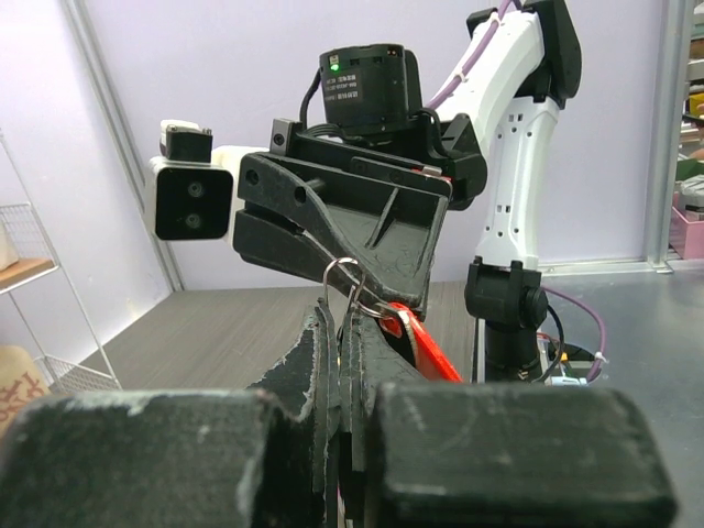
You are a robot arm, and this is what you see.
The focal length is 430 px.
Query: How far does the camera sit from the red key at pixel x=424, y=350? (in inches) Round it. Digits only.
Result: 5
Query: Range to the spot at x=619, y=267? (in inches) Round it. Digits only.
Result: 29
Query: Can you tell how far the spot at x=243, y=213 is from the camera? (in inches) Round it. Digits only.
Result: 8
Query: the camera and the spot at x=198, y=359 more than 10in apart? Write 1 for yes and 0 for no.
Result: 1
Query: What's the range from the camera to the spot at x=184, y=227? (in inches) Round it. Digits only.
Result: 9
